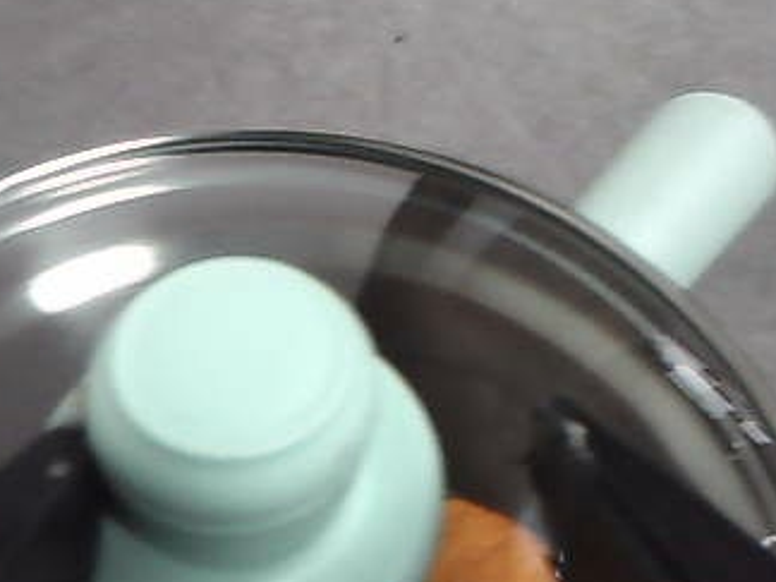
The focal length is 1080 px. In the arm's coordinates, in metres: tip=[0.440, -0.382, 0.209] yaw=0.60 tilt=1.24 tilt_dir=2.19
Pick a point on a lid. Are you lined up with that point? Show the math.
Lid: pixel (22, 298)
Going straight down, the gripper lands at: (333, 439)
Offset right in the image ≈ -0.052 m
Offset up in the image ≈ 0.049 m
Image right, in the arm's axes = (cos(yaw), sin(yaw)) = (cos(0.60), sin(0.60)) = (0.825, 0.565)
Image up, in the arm's axes = (-sin(yaw), cos(yaw)) = (-0.565, 0.825)
Move = offset right × image right + offset up × image up = -0.052 × (0.825, 0.565) + 0.049 × (-0.565, 0.825) = (-0.071, 0.011) m
Goal = tip + move = (0.440, -0.382) + (-0.071, 0.011) = (0.369, -0.371) m
Length of the move = √((-0.071)² + 0.011²) = 0.072 m
Lined up (within 0.02 m)? 0.072 ≥ 0.02, so no
